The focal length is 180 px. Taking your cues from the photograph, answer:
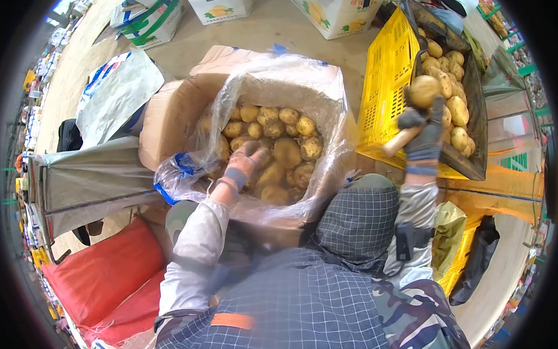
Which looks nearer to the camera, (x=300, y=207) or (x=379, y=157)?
(x=300, y=207)

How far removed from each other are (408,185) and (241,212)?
15.23 inches

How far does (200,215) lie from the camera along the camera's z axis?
33.9 centimetres

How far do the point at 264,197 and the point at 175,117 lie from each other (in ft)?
1.240

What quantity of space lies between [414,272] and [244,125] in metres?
0.668

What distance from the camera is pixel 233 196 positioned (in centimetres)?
37.6

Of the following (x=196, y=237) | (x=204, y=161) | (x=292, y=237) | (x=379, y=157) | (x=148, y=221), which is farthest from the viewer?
(x=148, y=221)

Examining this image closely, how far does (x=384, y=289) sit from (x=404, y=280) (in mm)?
68

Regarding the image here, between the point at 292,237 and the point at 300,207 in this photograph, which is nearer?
the point at 300,207

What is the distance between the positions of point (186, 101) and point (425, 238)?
711mm

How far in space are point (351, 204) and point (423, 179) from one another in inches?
6.11

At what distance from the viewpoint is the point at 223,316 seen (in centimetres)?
17.2

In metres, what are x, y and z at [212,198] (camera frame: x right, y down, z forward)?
(-0.136, 0.048, 0.355)

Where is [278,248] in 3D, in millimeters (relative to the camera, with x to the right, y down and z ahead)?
(-2, 206, 484)

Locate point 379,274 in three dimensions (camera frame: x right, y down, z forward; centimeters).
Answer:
(22.8, 22.6, 32.5)

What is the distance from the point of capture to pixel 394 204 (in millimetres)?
312

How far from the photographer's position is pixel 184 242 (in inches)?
12.10

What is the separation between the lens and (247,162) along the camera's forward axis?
0.389 metres

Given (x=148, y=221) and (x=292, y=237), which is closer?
(x=292, y=237)

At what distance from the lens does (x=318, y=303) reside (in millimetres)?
190

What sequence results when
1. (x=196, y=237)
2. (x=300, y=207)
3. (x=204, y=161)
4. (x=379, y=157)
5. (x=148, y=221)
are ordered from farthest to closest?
1. (x=148, y=221)
2. (x=379, y=157)
3. (x=204, y=161)
4. (x=300, y=207)
5. (x=196, y=237)

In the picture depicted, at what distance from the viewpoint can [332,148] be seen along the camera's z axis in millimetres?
419

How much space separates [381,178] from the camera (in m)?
0.339
